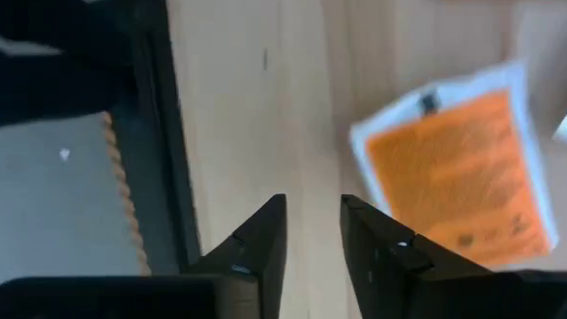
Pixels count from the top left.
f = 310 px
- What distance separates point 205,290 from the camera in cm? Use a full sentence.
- Looking through the camera, point 205,290 is about 3.4 centimetres away.
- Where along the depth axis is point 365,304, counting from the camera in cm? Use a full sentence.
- Seen from the camera, point 365,304 lies at a depth of 8.5 centimetres.
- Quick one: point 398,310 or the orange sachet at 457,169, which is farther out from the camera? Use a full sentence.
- Checking the orange sachet at 457,169 against point 398,310, the farther from the camera turns out to be the orange sachet at 457,169.
